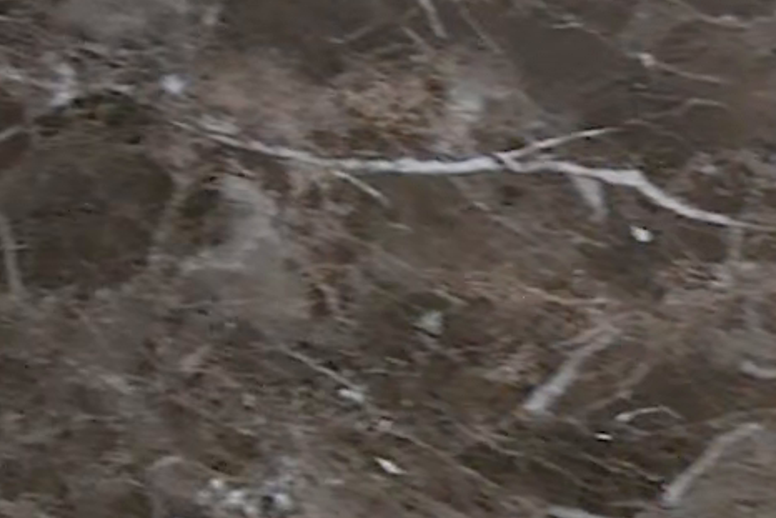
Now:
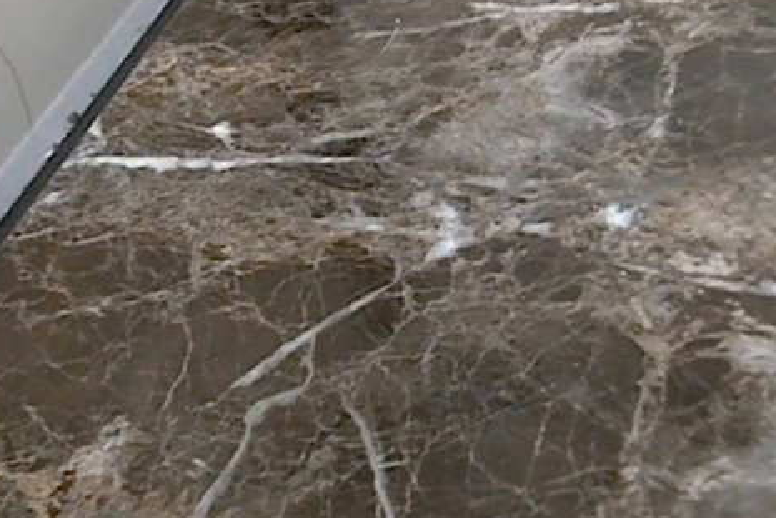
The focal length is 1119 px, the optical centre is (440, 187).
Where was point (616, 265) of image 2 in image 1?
[167, 121]
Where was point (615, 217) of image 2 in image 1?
[172, 85]
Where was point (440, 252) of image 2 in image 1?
[58, 101]
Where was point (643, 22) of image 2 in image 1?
out of view
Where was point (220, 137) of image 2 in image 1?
out of view
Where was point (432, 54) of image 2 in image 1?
out of view
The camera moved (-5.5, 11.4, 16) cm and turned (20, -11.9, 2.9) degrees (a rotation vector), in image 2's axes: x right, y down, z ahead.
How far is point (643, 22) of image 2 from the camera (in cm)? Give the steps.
Same point in image 1: out of view, so can't triangulate
Depth ≈ 33.2 cm
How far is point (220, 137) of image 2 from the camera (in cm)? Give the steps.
Same point in image 1: out of view, so can't triangulate
Depth ≈ 33.1 cm
